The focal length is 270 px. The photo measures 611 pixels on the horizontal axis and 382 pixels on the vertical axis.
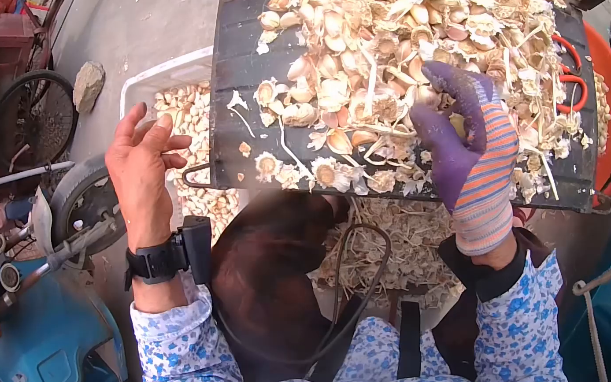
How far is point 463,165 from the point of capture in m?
0.157

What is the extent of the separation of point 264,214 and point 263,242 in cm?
8.5

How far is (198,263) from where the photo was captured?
258mm

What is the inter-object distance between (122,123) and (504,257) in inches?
14.82

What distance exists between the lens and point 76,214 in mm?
662

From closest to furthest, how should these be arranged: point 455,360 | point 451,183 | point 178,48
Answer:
point 451,183
point 455,360
point 178,48

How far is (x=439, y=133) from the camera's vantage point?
17.6cm

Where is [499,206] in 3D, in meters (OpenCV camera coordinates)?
(0.141, 0.011, 0.160)

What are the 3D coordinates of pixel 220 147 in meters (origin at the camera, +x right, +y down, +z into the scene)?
(-0.112, -0.058, 0.341)

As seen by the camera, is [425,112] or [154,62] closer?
[425,112]

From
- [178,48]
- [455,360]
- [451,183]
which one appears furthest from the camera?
[178,48]

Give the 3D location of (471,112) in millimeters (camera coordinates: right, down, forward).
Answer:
(109, -52, 150)

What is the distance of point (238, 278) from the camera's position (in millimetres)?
283

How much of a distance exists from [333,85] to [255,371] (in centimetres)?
41.3

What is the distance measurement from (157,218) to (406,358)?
1.157 ft

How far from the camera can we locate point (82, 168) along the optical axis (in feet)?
1.875

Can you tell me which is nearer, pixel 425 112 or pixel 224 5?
pixel 425 112

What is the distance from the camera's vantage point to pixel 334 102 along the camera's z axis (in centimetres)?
26.9

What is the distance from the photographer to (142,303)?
21.5 centimetres

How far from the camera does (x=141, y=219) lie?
0.207 meters

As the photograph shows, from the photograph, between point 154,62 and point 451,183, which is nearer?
point 451,183

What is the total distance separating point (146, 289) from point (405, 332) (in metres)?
0.354

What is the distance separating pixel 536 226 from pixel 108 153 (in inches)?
37.71
